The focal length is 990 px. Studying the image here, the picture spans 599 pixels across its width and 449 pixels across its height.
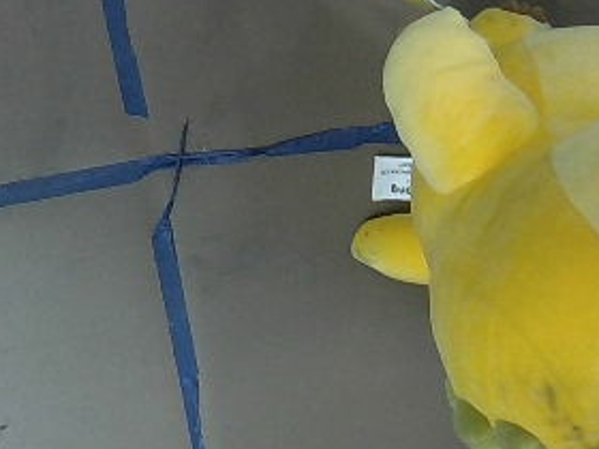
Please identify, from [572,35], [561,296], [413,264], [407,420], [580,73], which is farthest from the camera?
[407,420]

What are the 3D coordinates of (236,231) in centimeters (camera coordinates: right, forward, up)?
(-2.9, 46.5, -0.4)

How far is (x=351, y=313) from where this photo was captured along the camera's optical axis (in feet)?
1.558

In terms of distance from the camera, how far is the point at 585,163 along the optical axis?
283mm

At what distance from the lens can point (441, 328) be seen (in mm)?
307

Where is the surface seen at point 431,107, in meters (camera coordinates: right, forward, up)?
(0.044, 0.337, 0.038)

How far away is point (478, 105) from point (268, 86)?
14.6 centimetres

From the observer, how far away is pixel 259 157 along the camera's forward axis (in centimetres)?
46.2

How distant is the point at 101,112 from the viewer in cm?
45.2

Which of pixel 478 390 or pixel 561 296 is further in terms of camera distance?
pixel 478 390

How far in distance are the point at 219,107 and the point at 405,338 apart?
0.461 ft

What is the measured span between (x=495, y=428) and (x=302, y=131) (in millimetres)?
197

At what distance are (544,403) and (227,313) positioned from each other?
0.721 feet

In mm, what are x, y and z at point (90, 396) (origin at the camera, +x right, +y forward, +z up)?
(-100, 468, -82)

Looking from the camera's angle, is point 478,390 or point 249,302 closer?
point 478,390

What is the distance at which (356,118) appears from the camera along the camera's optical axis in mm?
464

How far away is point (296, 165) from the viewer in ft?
1.521

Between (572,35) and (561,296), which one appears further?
(572,35)

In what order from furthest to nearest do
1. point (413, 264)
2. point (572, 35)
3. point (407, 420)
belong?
point (407, 420) > point (413, 264) > point (572, 35)

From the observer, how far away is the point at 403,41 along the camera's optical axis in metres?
0.354

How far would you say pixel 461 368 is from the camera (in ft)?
0.976

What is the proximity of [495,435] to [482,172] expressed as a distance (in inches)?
3.41

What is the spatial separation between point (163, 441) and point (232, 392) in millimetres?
41
